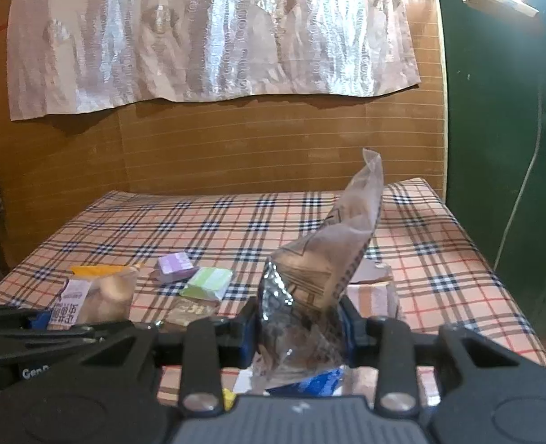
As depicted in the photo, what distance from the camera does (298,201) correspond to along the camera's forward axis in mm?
756

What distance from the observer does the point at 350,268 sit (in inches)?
4.64

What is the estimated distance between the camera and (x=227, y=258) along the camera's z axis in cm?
55.3

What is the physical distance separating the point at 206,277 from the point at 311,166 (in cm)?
60.3

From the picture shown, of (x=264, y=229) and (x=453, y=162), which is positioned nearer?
(x=264, y=229)

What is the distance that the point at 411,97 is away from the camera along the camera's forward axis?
906 millimetres

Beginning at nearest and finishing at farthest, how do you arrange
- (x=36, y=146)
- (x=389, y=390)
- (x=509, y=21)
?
(x=389, y=390) < (x=509, y=21) < (x=36, y=146)

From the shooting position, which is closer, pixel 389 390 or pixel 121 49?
pixel 389 390

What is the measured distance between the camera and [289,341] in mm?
119

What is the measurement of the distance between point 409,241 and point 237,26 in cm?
69.4

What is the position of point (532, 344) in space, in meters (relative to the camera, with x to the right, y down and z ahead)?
(0.297, 0.143, 0.292)

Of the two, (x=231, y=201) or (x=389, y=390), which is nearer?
(x=389, y=390)

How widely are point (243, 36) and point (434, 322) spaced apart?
2.669 ft

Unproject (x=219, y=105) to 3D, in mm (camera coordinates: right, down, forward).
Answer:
(-153, -325, 915)

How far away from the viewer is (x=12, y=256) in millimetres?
1097

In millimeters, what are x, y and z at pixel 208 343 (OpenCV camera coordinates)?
(-17, 31, 83)

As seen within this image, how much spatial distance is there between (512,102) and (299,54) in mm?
557

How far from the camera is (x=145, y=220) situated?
0.736 m

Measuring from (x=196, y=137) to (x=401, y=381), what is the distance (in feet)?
3.149

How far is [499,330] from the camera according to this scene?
0.330 meters

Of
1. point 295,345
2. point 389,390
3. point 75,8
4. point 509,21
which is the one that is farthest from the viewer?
point 75,8

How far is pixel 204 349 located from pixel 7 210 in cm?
138.9

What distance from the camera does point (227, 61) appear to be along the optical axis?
850mm
